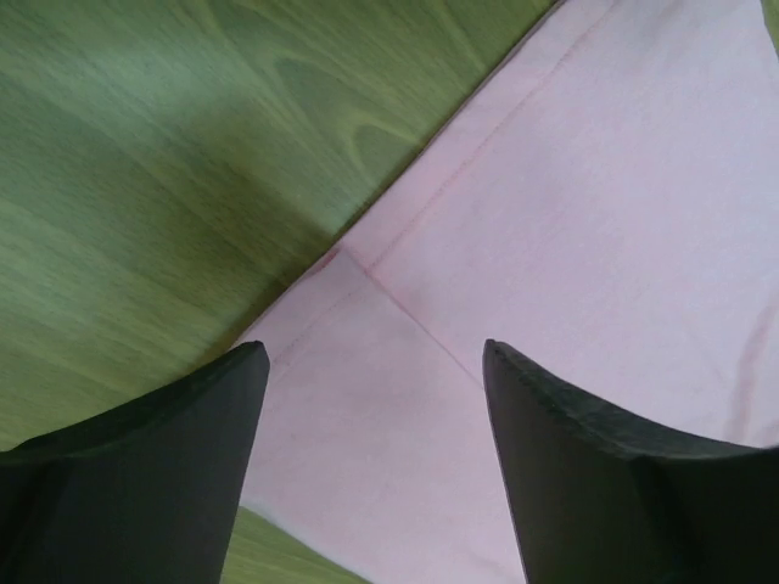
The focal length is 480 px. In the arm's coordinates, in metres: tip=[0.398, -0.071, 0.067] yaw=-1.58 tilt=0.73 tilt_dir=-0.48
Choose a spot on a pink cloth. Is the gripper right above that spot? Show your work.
Pink cloth: at (586, 222)
Where the gripper would land: (331, 309)
Offset right in the picture ≈ 0.128 m
Offset up in the picture ≈ 0.030 m
Picture right, in the arm's axes = (cos(yaw), sin(yaw)) = (cos(-1.58), sin(-1.58)) = (-0.009, -1.000)
Picture up, in the arm's axes = (-sin(yaw), cos(yaw)) = (1.000, -0.009)
Move = offset right × picture right + offset up × picture up = 0.128 × (-0.009, -1.000) + 0.030 × (1.000, -0.009) = (0.029, -0.128) m
Target = tip + move = (0.398, -0.071) + (0.029, -0.128) = (0.427, -0.199) m
Distance to move = √(0.029² + (-0.128)²) = 0.131 m
Lined up (within 0.02 m)? 0.131 ≥ 0.02, so no
